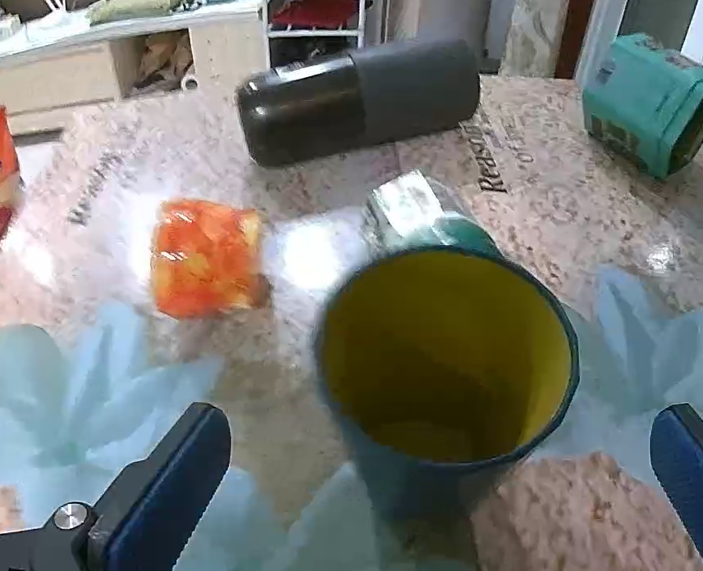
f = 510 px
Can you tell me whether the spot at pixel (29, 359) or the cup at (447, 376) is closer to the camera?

The cup at (447, 376).

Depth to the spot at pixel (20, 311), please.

30.1 centimetres.

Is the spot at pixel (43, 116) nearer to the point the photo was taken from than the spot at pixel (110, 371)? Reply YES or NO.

NO.

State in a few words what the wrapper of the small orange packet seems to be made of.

Shiny, crinkly plastic

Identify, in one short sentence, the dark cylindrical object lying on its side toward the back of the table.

It looks like a dark bottle or tumbler with a glossy end and a matte end.

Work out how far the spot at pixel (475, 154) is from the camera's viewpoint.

39.0 centimetres.

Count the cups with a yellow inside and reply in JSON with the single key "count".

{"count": 1}

